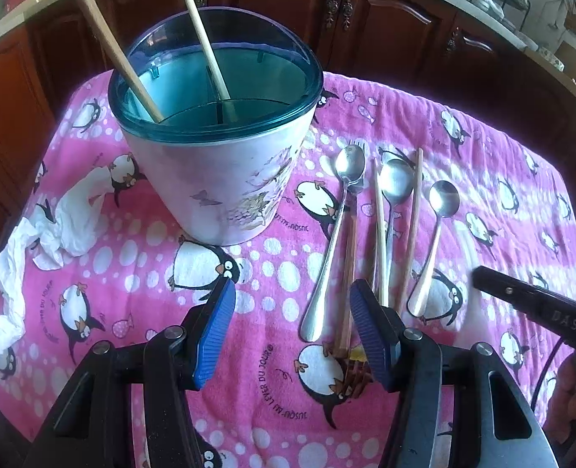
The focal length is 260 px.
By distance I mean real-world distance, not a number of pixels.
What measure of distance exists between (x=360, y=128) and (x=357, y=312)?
0.222 meters

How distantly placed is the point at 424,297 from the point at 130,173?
28.7cm

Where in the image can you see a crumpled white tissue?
(49, 239)

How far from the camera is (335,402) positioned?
0.456 feet

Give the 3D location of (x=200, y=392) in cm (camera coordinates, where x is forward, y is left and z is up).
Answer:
(13.3, 5.5, -10.0)

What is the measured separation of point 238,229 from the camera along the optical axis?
0.172 meters

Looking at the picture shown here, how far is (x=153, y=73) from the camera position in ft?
0.421

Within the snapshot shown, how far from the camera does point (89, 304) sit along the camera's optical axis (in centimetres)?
14.5

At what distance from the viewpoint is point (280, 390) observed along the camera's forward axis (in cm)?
14.0

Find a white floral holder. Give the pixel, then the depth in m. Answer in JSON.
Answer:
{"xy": [229, 185], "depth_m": 0.121}

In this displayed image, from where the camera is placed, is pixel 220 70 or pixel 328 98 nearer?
pixel 220 70

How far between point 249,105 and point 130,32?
0.862m

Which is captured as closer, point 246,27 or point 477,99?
point 246,27

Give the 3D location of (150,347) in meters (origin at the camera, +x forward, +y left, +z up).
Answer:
(0.070, 0.045, -0.038)

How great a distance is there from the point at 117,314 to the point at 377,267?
0.200m

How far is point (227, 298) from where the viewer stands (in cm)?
11.0

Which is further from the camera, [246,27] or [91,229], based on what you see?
[91,229]

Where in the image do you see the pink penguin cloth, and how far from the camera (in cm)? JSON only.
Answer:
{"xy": [128, 268], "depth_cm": 16.7}

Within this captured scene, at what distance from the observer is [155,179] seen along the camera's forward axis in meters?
0.123

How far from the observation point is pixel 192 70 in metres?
0.146
